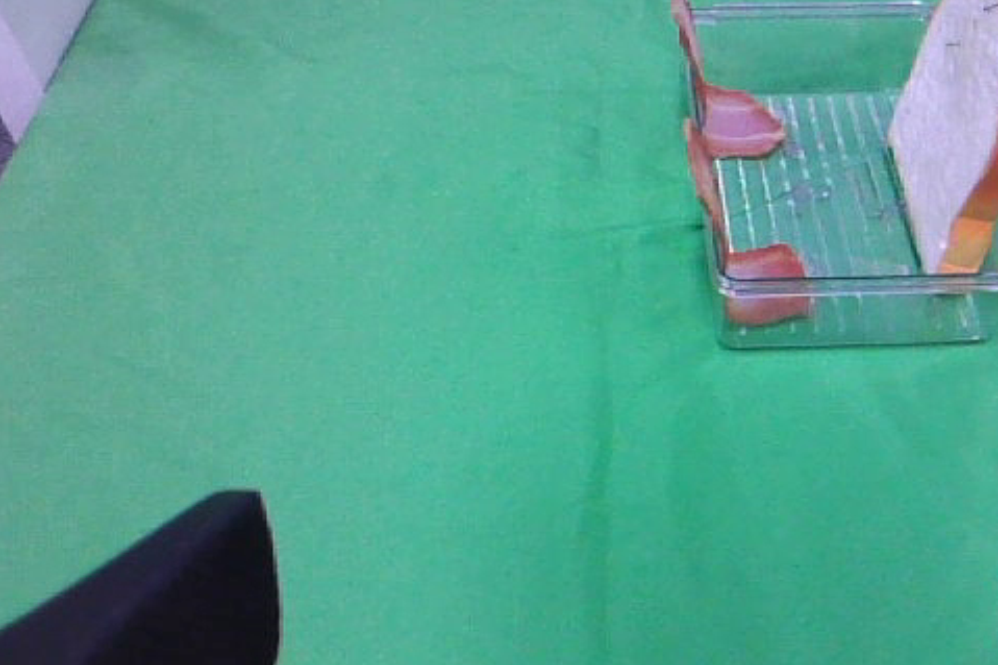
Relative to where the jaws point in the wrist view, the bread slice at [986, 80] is 3 mm up.
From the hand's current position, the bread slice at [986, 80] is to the right.
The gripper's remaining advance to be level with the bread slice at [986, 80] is 309 mm.
